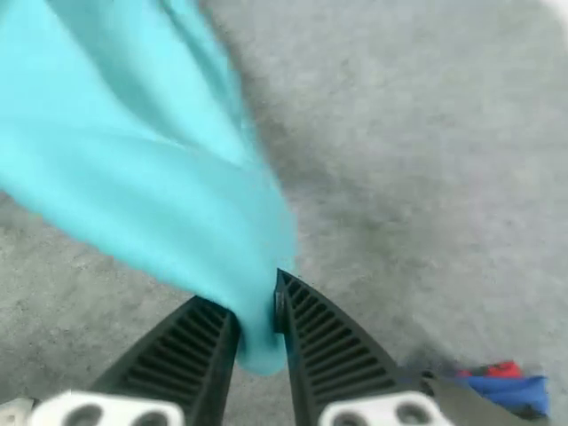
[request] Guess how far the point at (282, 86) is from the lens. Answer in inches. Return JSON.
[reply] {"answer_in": 11.4}
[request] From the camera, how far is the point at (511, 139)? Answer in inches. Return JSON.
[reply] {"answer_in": 13.8}
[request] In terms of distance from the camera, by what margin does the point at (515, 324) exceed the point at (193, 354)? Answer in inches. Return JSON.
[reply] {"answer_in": 10.8}
